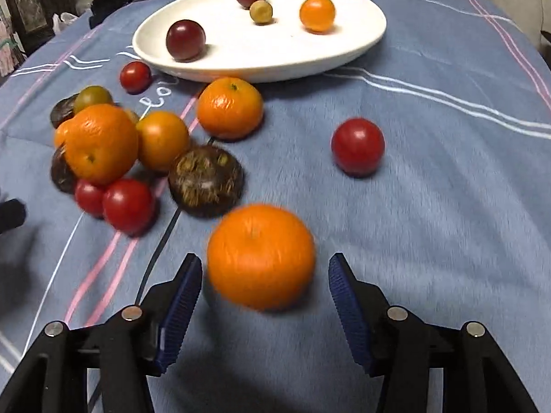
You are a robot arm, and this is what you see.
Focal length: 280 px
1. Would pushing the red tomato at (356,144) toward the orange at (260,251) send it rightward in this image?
no
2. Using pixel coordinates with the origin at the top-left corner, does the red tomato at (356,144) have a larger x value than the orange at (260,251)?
yes
